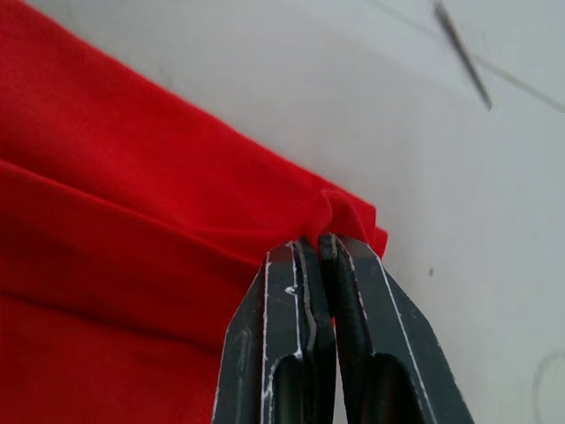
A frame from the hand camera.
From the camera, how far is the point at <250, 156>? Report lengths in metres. Approximately 0.124 m.
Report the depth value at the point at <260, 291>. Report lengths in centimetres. Close to 6.9 cm.
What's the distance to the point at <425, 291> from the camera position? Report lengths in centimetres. I'd estimate 13.1 cm.
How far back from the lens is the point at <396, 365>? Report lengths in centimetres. Depth: 5.6 cm.
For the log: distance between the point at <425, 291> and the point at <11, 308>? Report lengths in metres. About 0.134 m.
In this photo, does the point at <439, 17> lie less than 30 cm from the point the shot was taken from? yes
